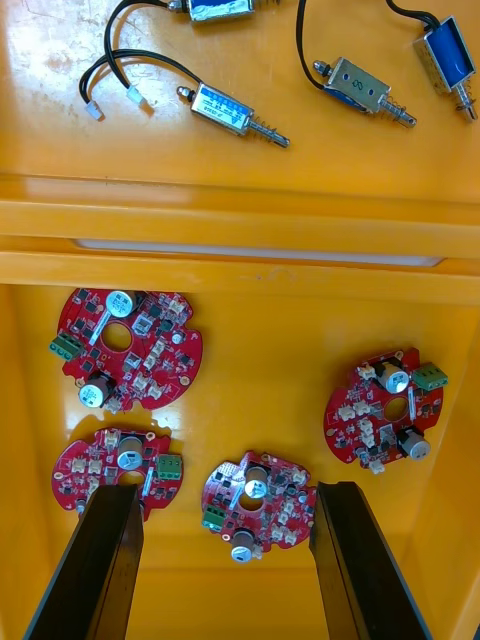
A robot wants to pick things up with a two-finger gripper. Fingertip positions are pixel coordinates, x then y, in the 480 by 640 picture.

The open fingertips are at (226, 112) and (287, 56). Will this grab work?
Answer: No

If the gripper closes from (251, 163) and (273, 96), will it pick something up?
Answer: Yes

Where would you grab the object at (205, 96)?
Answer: [[227, 155], [257, 88]]

